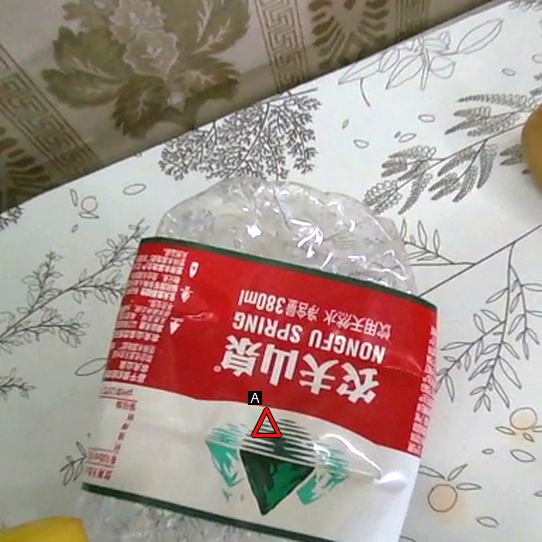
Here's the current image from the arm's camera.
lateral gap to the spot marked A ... 0.019 m left
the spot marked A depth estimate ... 0.129 m
